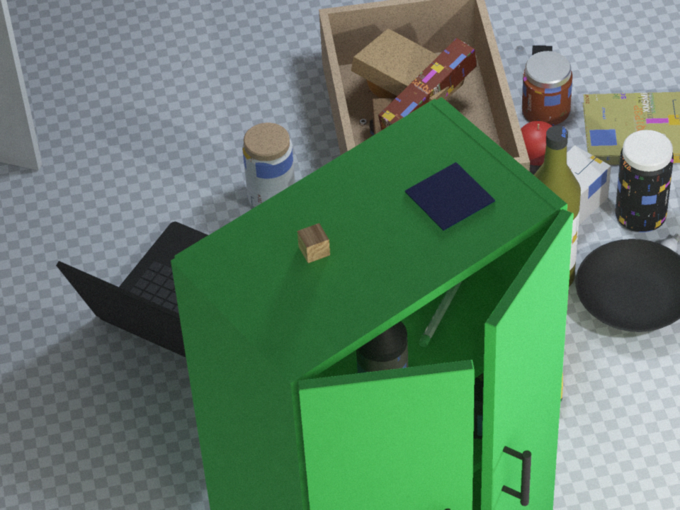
Now determine: the pencil @ (x=438, y=315) or the spot at pixel (x=198, y=209), which is farther from the camera?
the spot at pixel (x=198, y=209)
Now determine: the box @ (x=432, y=81) or the tile @ (x=450, y=196), which is farther from the camera?
the box
Now determine: the spot at pixel (x=168, y=217) or the spot at pixel (x=455, y=400), which is farther from the camera?
the spot at pixel (x=168, y=217)
Now determine: the spot at pixel (x=429, y=66) or the block @ (x=313, y=243), which is farther from the camera?
the spot at pixel (x=429, y=66)
Now determine: the spot at pixel (x=502, y=231) or the spot at pixel (x=633, y=172), which is farther from the camera?
the spot at pixel (x=633, y=172)
